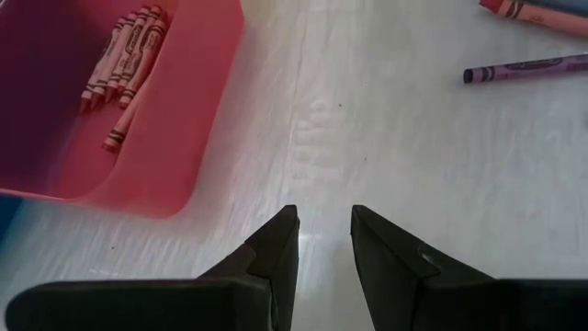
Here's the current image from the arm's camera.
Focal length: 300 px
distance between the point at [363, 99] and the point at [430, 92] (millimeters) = 40
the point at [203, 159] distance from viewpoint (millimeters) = 191
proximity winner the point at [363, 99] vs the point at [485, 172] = point at [485, 172]
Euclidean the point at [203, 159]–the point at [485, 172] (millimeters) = 164
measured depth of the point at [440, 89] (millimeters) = 181
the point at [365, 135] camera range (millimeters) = 178
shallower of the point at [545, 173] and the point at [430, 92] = point at [545, 173]
